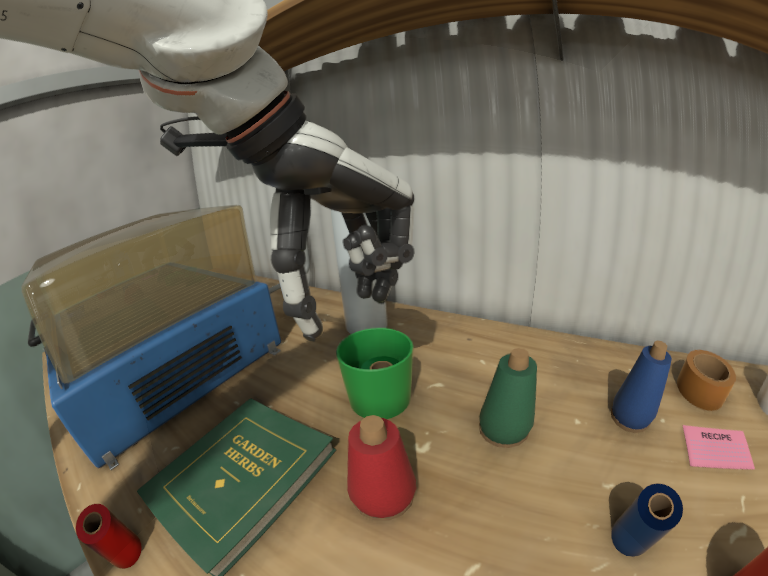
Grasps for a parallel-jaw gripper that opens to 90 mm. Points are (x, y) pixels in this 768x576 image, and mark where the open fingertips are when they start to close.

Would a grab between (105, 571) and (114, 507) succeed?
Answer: Yes

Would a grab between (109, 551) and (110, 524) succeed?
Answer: No

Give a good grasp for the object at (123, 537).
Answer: [[94, 560], [125, 514]]

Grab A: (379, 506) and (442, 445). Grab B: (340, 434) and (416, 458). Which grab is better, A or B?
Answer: B

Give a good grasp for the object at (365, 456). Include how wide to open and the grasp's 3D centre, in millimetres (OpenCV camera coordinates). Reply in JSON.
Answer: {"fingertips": [[337, 458], [415, 448]], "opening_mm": 68, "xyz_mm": [-7, 143, 250]}

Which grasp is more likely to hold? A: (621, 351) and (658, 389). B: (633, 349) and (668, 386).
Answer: B

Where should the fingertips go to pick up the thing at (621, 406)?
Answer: [[629, 359], [673, 378]]

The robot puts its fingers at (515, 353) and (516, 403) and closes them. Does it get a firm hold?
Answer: Yes

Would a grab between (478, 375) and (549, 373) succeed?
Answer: Yes

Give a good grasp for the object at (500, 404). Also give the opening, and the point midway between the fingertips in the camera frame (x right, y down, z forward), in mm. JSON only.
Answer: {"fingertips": [[484, 375], [544, 385]], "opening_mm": 69, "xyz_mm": [143, 101, 320]}

